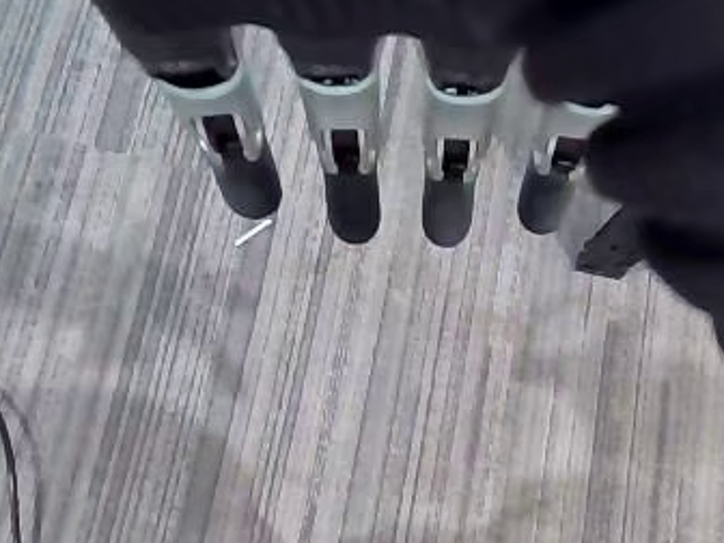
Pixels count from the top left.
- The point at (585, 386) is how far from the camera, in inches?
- 24.7 inches
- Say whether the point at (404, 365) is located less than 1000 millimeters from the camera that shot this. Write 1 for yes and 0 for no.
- 1
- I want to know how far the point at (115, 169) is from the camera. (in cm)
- 69.2 centimeters
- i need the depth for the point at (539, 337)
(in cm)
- 64.2 centimeters
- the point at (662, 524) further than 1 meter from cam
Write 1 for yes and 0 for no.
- 0
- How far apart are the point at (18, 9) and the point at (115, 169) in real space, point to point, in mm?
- 189 millimeters
